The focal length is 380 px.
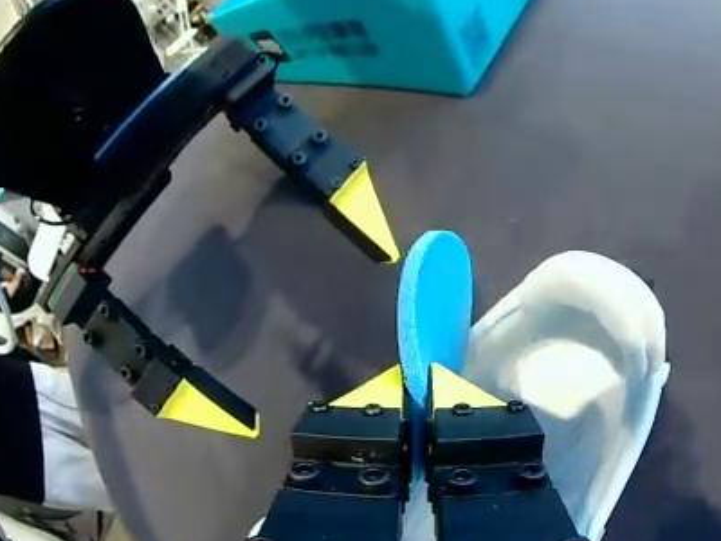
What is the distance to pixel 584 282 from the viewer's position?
0.10 metres

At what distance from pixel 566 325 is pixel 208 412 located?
13.0cm

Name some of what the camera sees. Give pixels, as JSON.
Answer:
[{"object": "blue-and-black insole", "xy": [435, 296]}]

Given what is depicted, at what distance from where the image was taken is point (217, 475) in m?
0.29

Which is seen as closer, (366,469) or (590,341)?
(366,469)

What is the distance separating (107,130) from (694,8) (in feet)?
1.57

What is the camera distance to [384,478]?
0.230 ft

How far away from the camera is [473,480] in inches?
2.58

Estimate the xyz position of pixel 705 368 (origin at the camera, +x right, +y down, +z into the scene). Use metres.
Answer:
(0.185, 0.063, 0.140)

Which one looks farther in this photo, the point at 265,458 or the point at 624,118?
the point at 265,458

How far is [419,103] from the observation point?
0.33 metres

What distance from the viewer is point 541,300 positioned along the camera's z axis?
0.368 feet

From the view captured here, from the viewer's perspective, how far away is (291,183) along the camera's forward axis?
1.236 ft

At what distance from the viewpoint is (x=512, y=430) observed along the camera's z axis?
7.4 centimetres

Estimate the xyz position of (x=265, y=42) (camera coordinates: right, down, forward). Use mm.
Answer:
(-126, -270, 393)

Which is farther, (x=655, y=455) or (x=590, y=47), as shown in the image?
(x=590, y=47)

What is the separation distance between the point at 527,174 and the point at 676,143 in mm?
118

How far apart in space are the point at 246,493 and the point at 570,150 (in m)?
0.37
